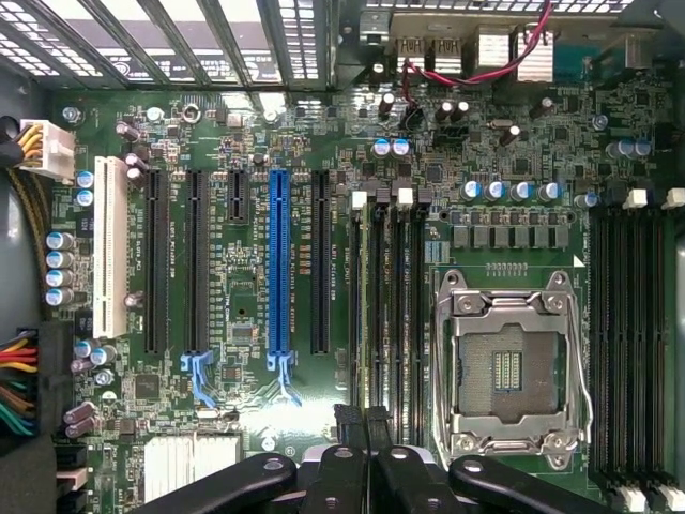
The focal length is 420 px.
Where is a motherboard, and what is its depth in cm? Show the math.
Pixel: (276, 265)
Edges: (54, 304), (673, 285)
Apparent size = sqrt((673 - 54)**2 + (304 - 285)**2) = 619 px
Actual size ~ 31.6 cm
Depth = focal length * actual size / apparent size = 420 * 31.6 / 619 = 21.4 cm
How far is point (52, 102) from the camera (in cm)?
21.2
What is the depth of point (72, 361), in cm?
20.6
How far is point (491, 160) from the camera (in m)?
0.219
